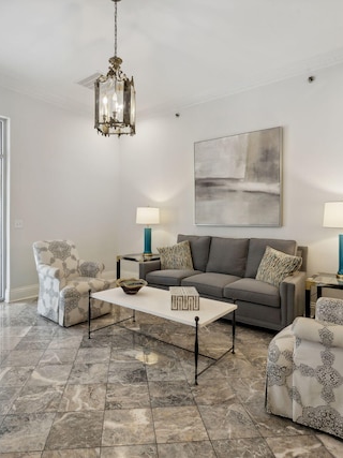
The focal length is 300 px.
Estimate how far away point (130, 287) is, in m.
3.078
